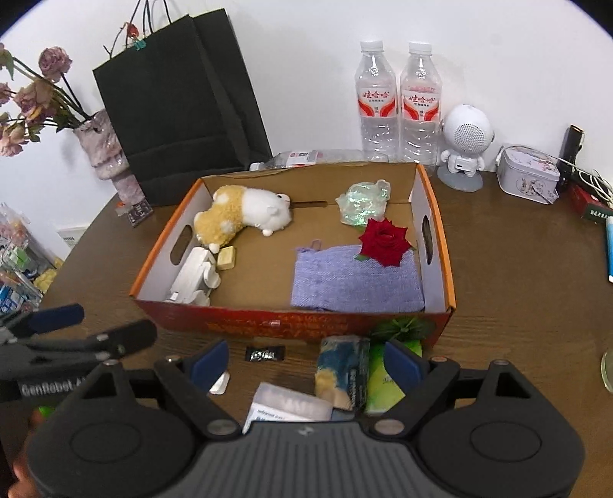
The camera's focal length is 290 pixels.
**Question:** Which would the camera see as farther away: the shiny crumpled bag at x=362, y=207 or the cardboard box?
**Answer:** shiny crumpled bag

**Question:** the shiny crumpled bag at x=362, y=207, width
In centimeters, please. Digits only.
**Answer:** 4.7

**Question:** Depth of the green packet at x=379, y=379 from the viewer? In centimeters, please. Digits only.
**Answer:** 22.5

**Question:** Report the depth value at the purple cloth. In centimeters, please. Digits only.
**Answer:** 31.4

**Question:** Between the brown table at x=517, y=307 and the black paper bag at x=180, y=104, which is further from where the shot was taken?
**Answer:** black paper bag

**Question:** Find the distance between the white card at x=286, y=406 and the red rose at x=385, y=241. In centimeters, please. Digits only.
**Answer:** 20.0

